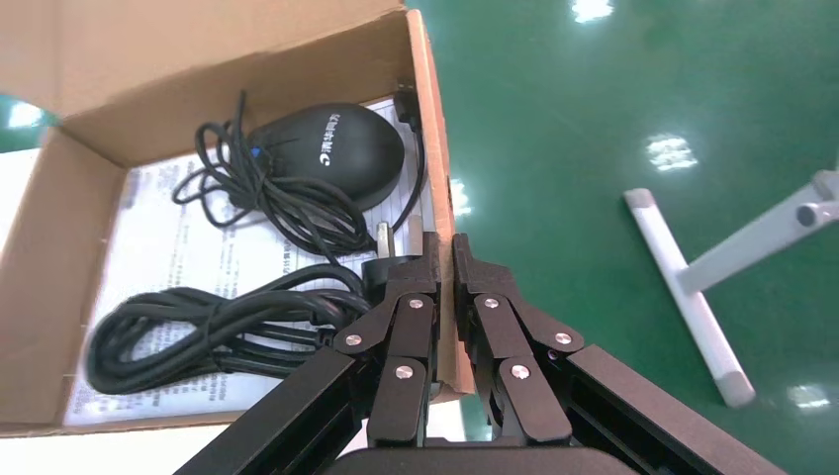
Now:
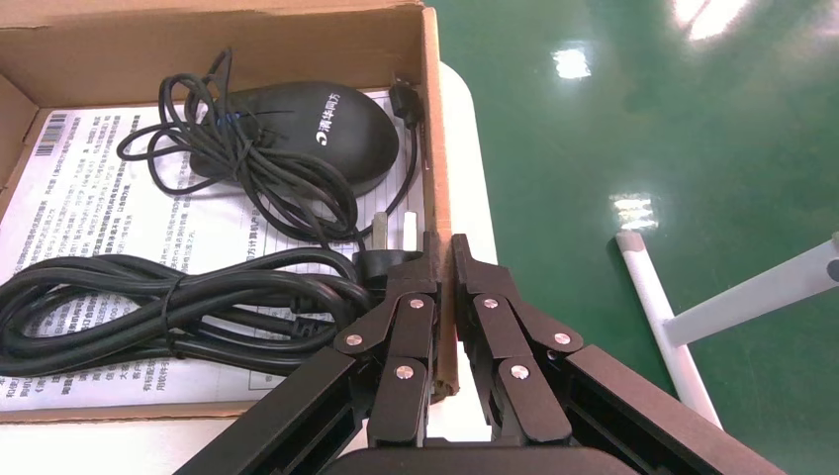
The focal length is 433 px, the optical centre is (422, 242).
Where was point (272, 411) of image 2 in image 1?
on the gripper
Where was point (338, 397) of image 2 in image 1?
on the gripper
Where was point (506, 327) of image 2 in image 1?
on the gripper
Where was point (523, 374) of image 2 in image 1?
on the gripper
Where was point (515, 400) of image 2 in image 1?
on the gripper
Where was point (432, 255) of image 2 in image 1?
on the gripper
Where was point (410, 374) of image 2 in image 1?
on the gripper
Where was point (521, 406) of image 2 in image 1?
on the gripper
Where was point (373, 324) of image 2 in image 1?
on the gripper
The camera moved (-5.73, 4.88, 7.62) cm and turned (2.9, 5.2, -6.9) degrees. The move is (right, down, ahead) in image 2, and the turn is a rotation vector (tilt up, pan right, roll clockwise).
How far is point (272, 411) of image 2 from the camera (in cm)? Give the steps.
Same point in image 1: it moves with the camera, so can't triangulate
Depth ~ 7.9 cm
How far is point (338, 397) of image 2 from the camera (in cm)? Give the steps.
Same point in image 1: it moves with the camera, so can't triangulate
Depth ~ 8.9 cm
